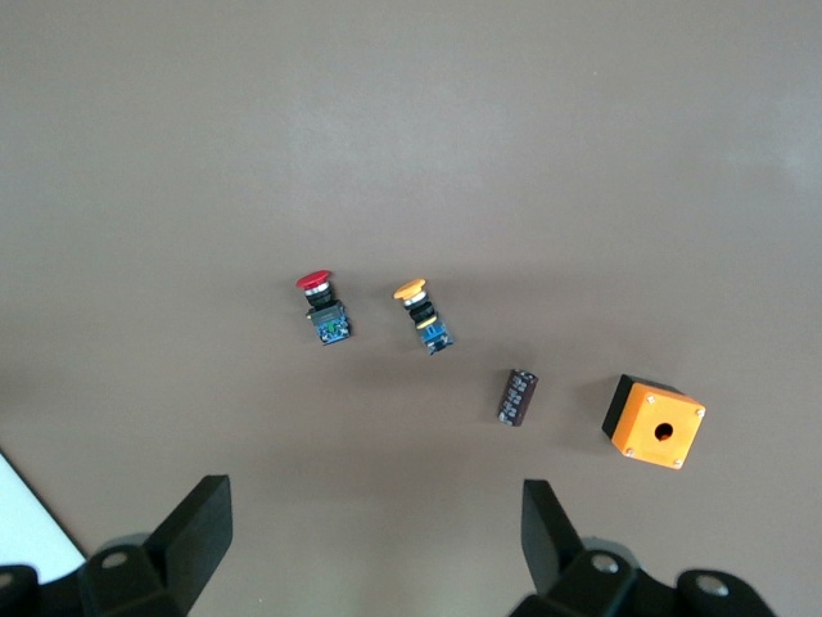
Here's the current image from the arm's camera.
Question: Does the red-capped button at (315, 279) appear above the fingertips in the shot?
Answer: yes

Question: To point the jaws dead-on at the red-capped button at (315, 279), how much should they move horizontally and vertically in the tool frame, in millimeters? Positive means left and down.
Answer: (92, -49)

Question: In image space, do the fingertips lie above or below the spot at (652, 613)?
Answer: above

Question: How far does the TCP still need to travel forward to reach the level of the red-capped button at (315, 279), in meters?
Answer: 0.383

